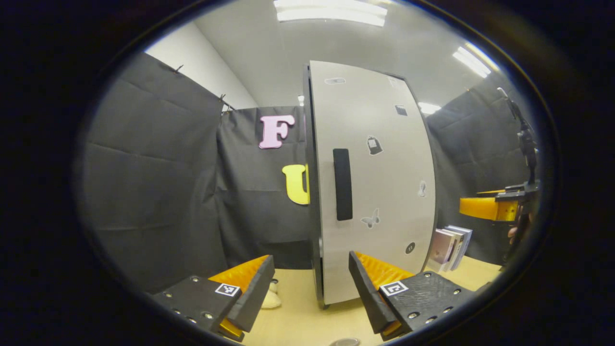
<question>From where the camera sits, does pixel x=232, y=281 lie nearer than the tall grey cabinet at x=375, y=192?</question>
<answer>Yes</answer>
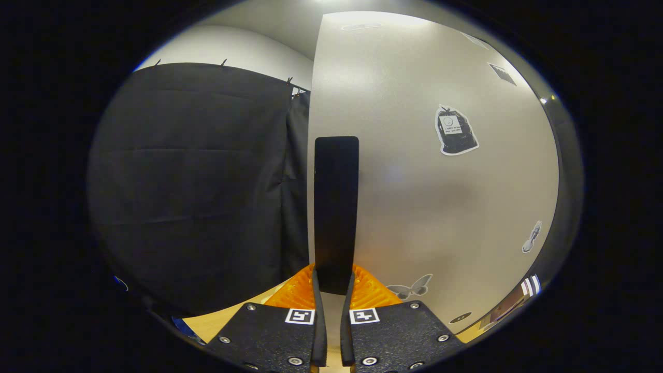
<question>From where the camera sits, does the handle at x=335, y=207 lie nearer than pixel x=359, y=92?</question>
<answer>Yes</answer>
